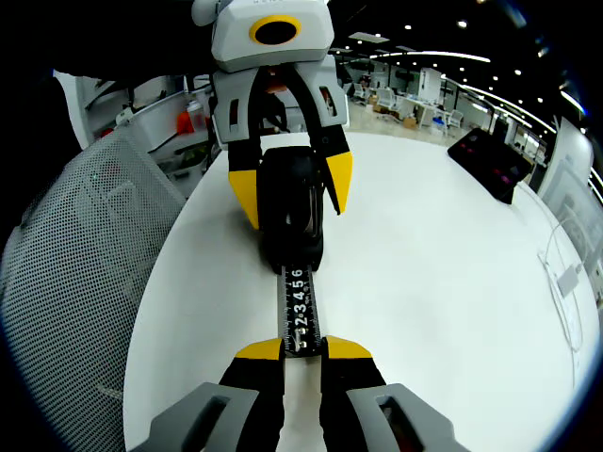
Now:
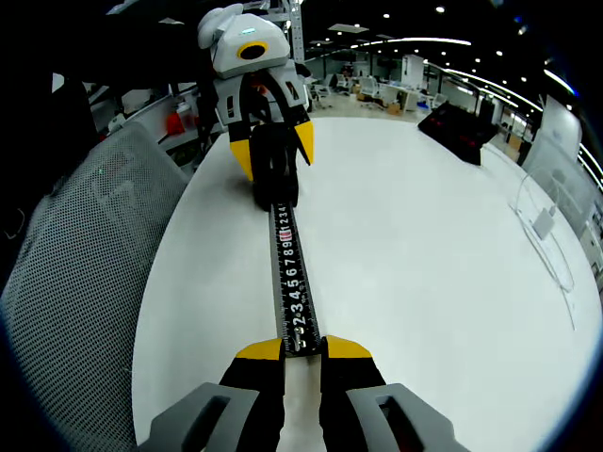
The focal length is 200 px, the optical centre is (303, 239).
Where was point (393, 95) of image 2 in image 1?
[409, 109]
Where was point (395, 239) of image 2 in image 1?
[434, 329]
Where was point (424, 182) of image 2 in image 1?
[465, 236]
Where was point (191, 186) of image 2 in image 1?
[184, 214]
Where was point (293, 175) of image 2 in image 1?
[318, 231]
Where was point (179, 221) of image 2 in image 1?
[164, 267]
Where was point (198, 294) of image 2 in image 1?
[186, 382]
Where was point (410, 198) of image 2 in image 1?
[452, 262]
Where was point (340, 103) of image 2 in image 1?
[356, 113]
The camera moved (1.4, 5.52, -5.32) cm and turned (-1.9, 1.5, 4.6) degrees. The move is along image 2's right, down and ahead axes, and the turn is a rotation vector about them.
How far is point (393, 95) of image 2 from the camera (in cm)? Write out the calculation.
Match in image 1: (409, 109)
Lens distortion: too large to triangulate
Estimated depth ≈ 309.5 cm
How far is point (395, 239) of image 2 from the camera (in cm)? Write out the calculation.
Match in image 1: (434, 329)
Lens distortion: too large to triangulate
Estimated depth ≈ 17.3 cm
